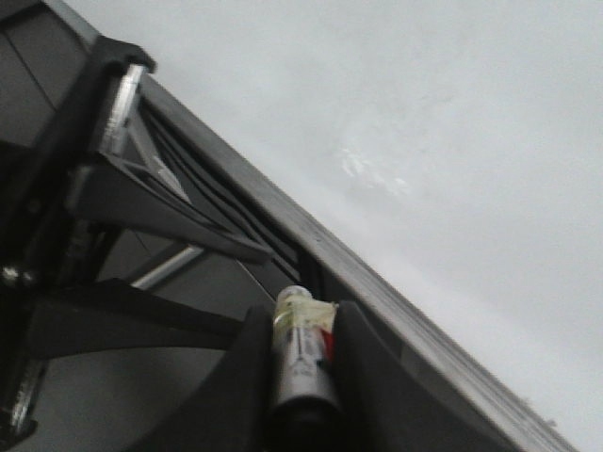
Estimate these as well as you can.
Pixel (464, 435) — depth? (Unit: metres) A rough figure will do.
0.06

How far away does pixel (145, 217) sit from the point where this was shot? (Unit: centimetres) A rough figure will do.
16

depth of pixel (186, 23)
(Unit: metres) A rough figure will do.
0.43

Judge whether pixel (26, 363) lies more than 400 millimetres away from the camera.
No

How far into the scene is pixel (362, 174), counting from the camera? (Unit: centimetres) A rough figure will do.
29

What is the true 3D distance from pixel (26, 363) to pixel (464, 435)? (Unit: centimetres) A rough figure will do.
17

